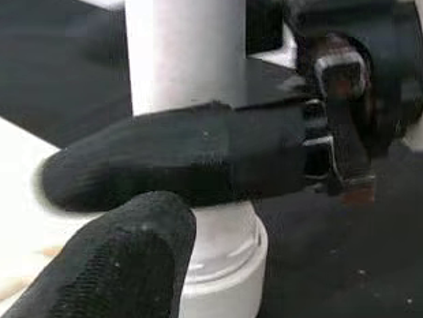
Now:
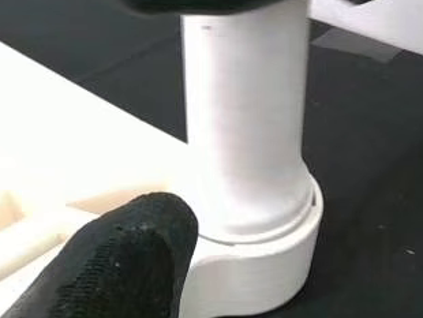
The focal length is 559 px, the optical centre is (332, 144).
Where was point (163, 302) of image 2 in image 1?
on the gripper
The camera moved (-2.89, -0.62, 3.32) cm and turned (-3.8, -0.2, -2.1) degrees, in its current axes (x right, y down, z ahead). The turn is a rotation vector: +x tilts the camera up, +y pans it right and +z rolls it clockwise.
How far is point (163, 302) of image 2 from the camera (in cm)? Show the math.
In image 1: it moves with the camera, so can't triangulate
Depth by eye ≈ 8.2 cm
